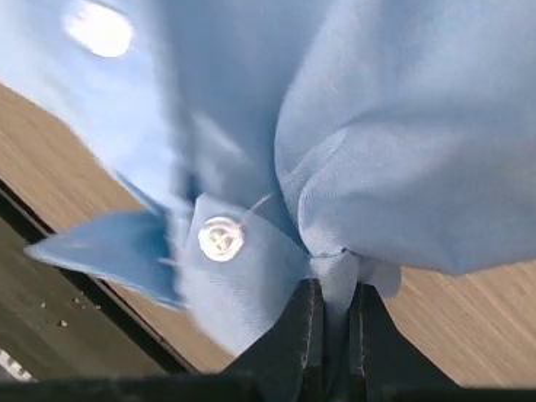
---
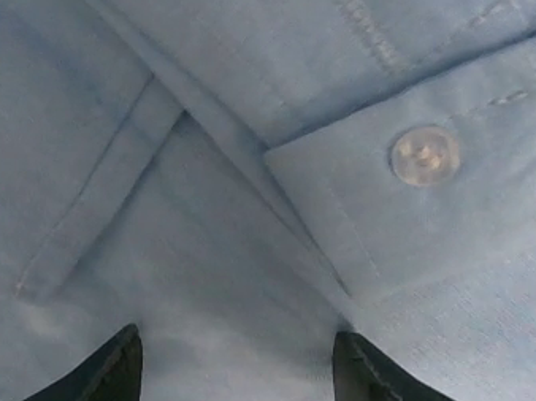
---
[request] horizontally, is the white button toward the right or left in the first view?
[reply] left
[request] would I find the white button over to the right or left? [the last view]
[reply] right
